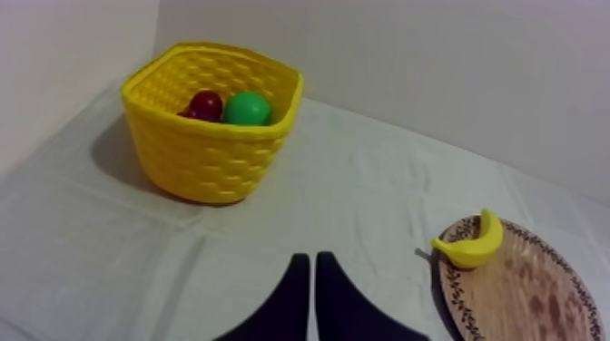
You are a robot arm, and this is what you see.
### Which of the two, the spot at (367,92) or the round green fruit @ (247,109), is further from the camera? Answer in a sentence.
Depth comparison of the spot at (367,92) and the round green fruit @ (247,109): the farther is the spot at (367,92).

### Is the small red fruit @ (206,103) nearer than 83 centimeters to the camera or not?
Yep

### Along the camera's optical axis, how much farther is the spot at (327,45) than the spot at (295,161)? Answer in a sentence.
Relative to the camera, the spot at (327,45) is deeper than the spot at (295,161) by 11.6 centimeters.

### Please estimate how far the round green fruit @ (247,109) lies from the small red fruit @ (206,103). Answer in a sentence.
Going straight from the round green fruit @ (247,109) to the small red fruit @ (206,103) covers 6.3 centimeters.

